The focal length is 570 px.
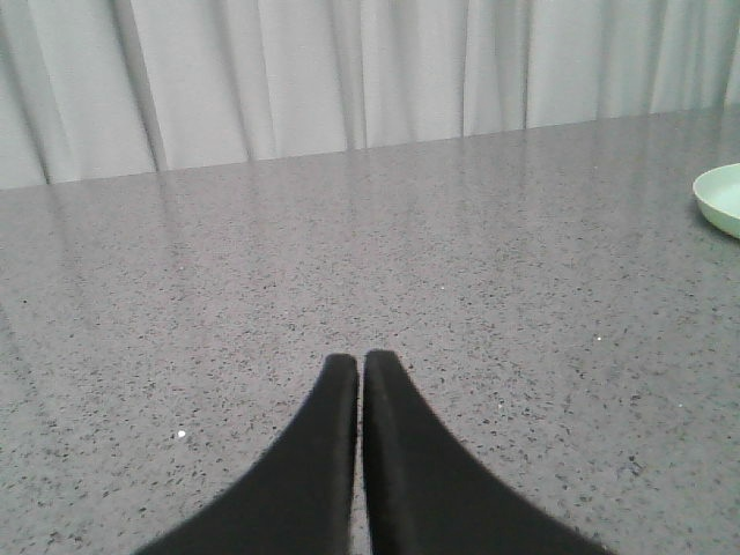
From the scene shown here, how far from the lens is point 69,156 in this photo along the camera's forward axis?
697mm

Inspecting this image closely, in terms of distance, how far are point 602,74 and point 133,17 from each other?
585mm

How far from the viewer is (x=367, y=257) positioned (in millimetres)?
432

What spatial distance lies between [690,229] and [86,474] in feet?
1.397

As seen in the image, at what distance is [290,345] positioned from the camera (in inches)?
13.04

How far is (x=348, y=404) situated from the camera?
0.094 m

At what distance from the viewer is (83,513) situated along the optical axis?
23.1 centimetres

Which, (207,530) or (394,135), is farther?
(394,135)

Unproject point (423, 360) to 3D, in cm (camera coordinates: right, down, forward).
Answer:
(3.7, 5.8, 30.6)

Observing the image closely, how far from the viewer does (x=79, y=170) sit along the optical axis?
0.702 metres

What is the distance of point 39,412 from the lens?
11.53 inches

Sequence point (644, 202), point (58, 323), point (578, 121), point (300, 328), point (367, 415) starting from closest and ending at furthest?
1. point (367, 415)
2. point (300, 328)
3. point (58, 323)
4. point (644, 202)
5. point (578, 121)

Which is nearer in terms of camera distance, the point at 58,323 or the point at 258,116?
the point at 58,323

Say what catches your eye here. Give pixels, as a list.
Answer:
- plate (718, 197)

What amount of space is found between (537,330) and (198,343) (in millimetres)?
197

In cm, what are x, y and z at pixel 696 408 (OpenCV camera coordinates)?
(15.2, 7.0, 25.7)

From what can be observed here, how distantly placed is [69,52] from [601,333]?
0.625 metres

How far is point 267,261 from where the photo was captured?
0.440 metres
